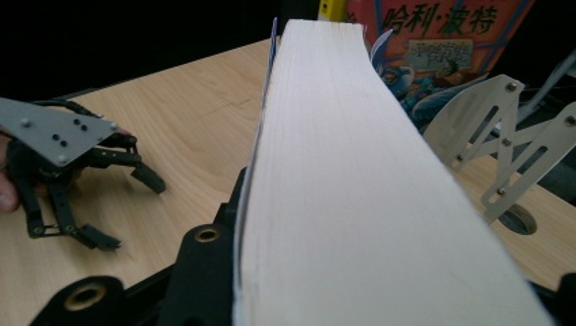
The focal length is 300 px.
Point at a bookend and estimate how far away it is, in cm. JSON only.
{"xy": [462, 135], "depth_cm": 35.6}
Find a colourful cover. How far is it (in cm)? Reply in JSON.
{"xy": [444, 44], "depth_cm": 27.6}
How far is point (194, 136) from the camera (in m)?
0.425
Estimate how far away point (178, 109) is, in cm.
46.2
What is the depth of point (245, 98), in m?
0.494
